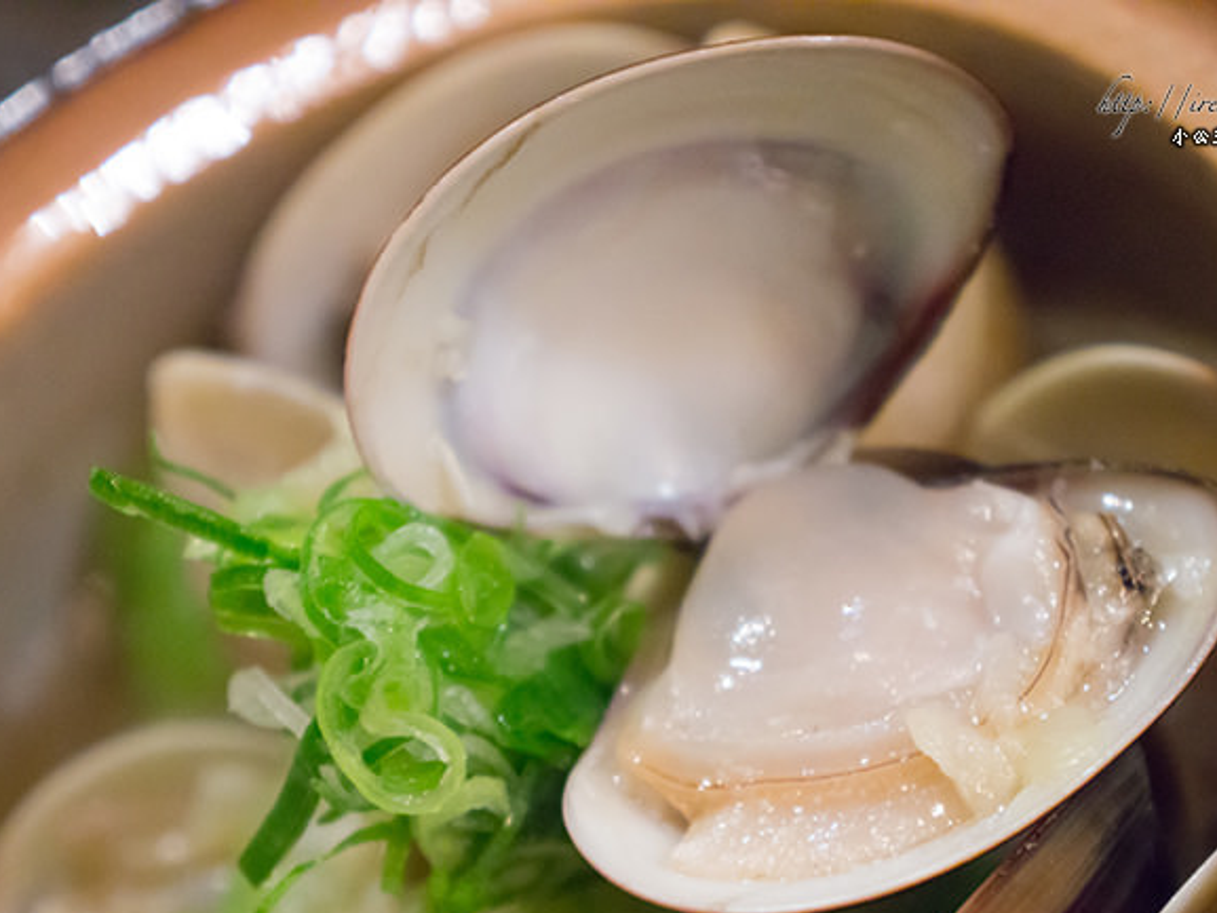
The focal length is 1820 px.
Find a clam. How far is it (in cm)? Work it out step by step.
Location: (669, 285)
Edges: (359, 443), (998, 108)
Span in the image = sqrt((998 - 359)^2 + (443 - 108)^2) = 721 px
True span ≈ 4.6 cm
Depth = focal length * true span / span in the image = 1820 * 4.6 / 721 = 11.6 cm
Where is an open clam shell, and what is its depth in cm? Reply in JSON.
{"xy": [905, 764], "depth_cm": 10.1}
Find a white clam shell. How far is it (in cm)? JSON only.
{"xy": [1057, 772], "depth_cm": 9.7}
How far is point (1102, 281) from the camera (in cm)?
13.0
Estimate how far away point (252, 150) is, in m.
0.131
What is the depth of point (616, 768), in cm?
10.7
